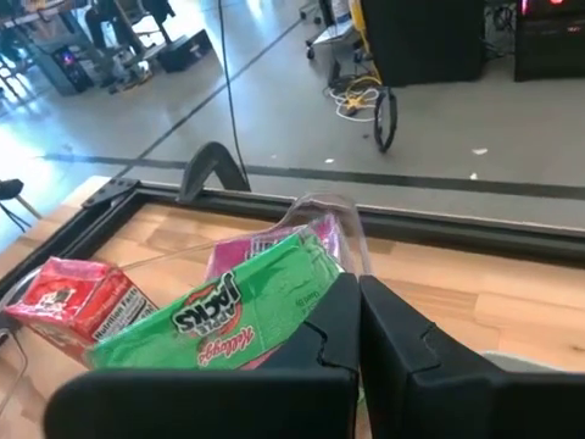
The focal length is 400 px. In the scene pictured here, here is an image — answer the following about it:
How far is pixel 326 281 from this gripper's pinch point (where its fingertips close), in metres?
0.011

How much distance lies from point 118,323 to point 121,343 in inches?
5.55

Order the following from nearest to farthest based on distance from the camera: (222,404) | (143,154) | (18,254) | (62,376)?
(222,404), (62,376), (18,254), (143,154)

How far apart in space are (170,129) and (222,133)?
578mm

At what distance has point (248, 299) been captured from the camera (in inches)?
4.37

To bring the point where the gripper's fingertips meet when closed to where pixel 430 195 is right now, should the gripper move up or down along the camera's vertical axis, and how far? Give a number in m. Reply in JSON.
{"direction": "up", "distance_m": 0.117}

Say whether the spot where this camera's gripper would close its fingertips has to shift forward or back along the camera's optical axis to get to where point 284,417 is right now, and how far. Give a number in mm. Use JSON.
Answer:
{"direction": "back", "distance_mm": 74}

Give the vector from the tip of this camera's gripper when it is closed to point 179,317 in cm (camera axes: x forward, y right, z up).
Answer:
(0.1, -5.0, -0.7)

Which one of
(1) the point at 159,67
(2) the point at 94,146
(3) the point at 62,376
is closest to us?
(3) the point at 62,376

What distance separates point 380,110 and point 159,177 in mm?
1443

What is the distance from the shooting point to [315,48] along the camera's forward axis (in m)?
3.046

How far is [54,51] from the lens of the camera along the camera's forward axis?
4295 mm

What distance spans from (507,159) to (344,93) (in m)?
1.149

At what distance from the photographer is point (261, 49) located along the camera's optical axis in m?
3.730

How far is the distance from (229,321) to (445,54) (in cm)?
232.1

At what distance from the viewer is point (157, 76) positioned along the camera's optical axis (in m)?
4.182

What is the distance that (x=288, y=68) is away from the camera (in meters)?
3.146

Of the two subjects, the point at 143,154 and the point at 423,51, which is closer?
the point at 423,51

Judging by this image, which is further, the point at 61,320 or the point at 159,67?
the point at 159,67

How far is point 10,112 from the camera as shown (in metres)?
4.820

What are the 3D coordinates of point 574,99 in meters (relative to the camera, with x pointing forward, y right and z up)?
(1.727, 1.310, 0.559)

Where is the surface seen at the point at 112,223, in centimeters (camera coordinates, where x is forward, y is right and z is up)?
(51.3, -22.3, -0.5)

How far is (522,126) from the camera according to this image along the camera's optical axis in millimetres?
1708

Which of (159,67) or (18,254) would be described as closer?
(18,254)

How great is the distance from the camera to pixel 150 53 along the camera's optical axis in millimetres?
4122

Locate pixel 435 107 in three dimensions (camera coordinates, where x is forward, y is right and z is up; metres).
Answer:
(2.045, 0.761, 0.592)

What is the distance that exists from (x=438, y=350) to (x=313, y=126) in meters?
2.350
